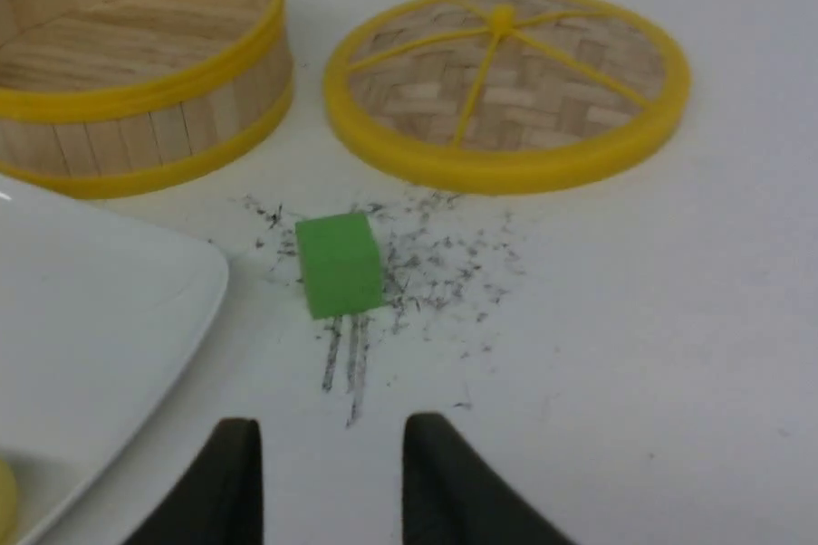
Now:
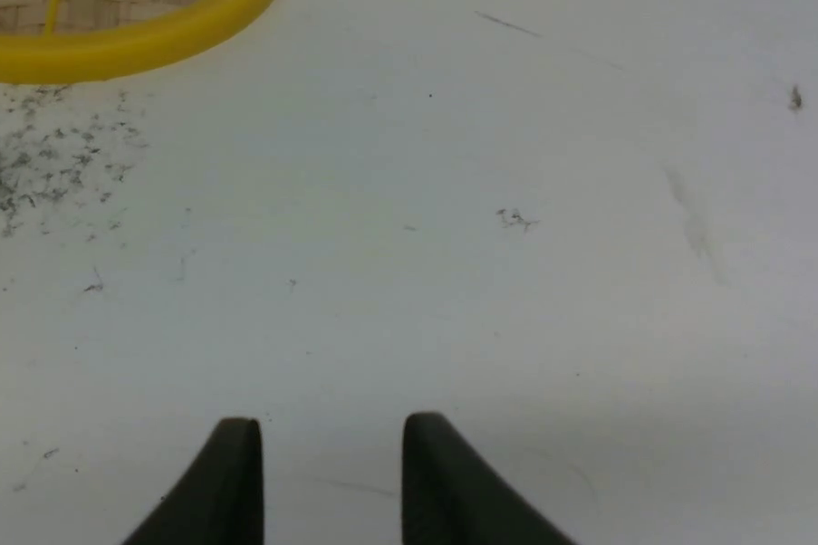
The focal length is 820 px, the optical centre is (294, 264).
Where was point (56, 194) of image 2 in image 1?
[439, 303]
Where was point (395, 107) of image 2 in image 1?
[787, 289]
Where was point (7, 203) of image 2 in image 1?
[397, 301]
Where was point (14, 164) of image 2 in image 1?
[407, 264]
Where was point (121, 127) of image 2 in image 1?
[503, 248]
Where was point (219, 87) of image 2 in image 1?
[603, 226]
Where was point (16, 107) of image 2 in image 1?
[414, 207]
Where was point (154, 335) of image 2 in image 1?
[512, 469]
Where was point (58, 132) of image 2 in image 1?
[446, 241]
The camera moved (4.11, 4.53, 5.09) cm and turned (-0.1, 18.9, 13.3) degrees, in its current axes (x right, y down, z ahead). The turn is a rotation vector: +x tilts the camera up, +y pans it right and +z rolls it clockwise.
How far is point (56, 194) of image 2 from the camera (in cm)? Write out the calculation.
In image 1: (439, 303)
Lens distortion: small
Without the rotation = (439, 303) rotated by (0.1, -18.9, -13.3) degrees = (173, 299)
Parallax in x = 173 - 56 = 117 px
Pixels from centre = 173 - 294 = -121 px
Depth = (focal length * move right - pixels from centre * move ahead) / parallax = (820 * 4.11 - (-121) * 5.09) / 117 = (3370.2 - (-615.89)) / 117 = 3986.09 / 117 = 34.1 cm
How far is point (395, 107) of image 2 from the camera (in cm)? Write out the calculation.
In image 1: (787, 289)
Lens distortion: small
Without the rotation = (787, 289) rotated by (0.1, -18.9, -13.3) degrees = (466, 214)
Parallax in y = 214 - 107 = 107 px
Pixels from centre = 214 - 264 = -50 px
Depth = (focal length * move down - pixels from centre * move ahead) / parallax = (820 * 4.53 - (-50) * 5.09) / 107 = (3714.6 - (-254.5)) / 107 = 3969.1 / 107 = 37.1 cm
